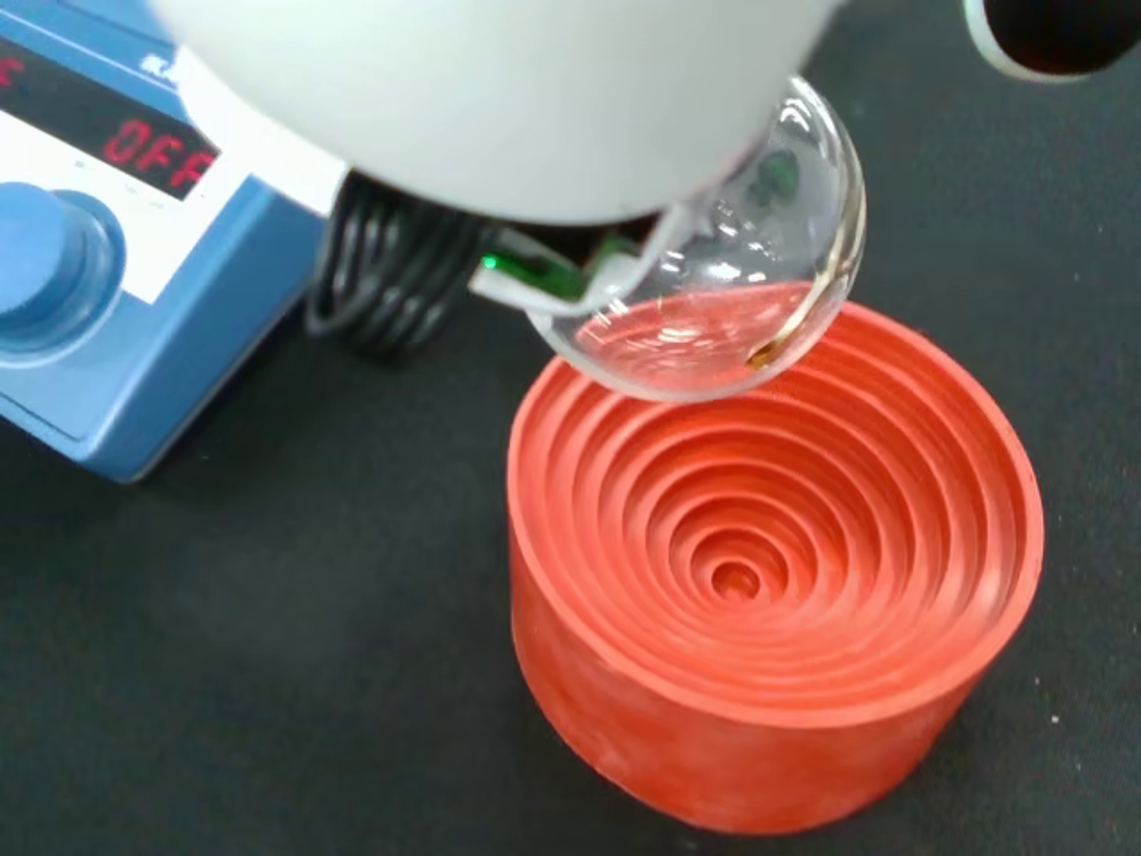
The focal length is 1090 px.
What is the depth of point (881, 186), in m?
0.318
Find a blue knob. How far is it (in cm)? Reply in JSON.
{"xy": [57, 248], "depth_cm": 22.3}
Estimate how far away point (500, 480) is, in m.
0.252
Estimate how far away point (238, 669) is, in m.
0.222
